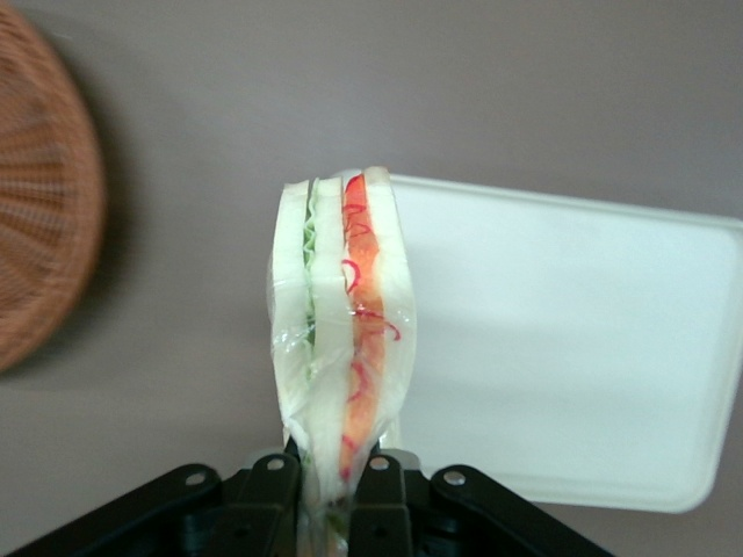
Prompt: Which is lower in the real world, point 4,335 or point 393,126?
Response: point 393,126

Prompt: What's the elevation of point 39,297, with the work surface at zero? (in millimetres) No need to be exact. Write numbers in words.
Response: twenty-eight millimetres

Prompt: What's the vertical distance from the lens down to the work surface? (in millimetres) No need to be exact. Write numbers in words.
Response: three hundred seventy-four millimetres

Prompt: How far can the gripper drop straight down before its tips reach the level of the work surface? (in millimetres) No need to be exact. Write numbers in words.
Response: two hundred nineteen millimetres

